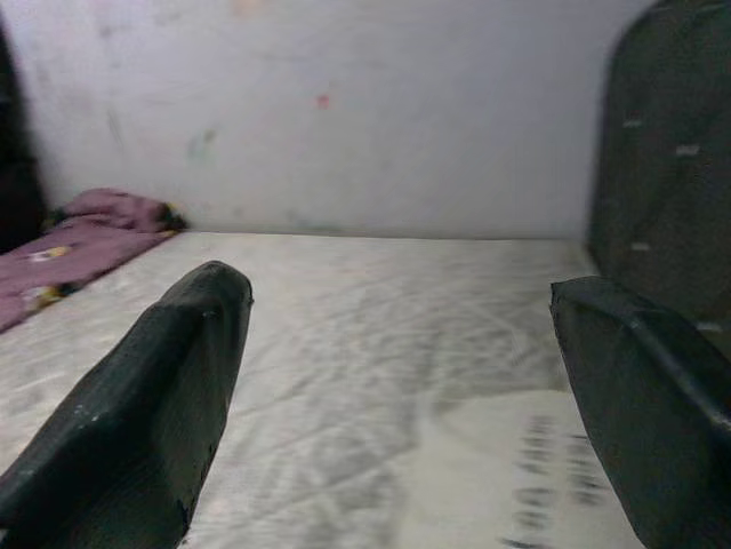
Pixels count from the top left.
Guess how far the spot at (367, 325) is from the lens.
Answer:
The spot at (367, 325) has a depth from the camera of 90.4 centimeters.
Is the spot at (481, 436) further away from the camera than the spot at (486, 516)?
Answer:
Yep
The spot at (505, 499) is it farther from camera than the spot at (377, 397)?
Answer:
Nope
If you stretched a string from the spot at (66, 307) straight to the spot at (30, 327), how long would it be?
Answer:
Straight-line distance, the spot at (66, 307) to the spot at (30, 327): 8.9 centimeters.
